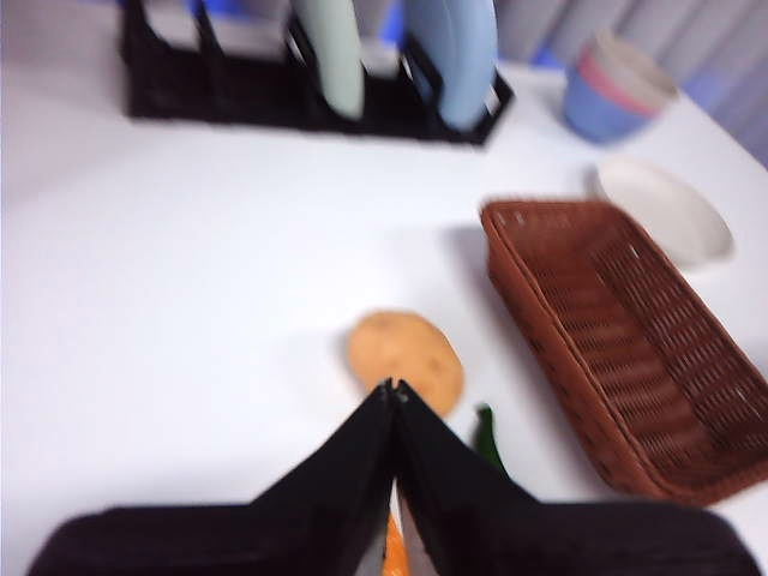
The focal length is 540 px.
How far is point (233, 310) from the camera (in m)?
0.400
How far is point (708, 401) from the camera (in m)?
0.460
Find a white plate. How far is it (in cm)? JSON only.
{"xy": [669, 210], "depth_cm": 74.4}
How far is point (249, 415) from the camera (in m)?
0.354
